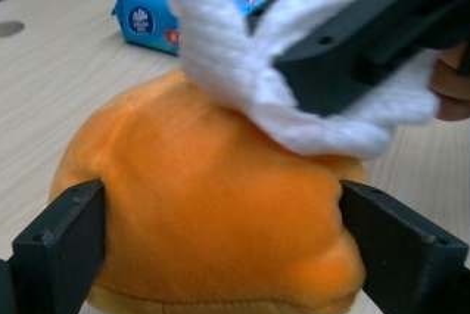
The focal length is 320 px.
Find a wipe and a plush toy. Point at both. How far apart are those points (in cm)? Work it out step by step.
Wipe: pixel (227, 55), depth ≈ 7.0 cm
Plush toy: pixel (233, 261), depth ≈ 7.7 cm
Gap across the image ≈ 4.7 cm
Depth gap = 7.7 - 7.0 = 0.7 cm
Straight-line distance = √(gap across the image² + depth gap²) = √(4.7² + 0.7²) = 4.8 cm
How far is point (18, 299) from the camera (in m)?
0.059
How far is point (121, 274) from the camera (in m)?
0.086
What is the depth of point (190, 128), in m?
0.082
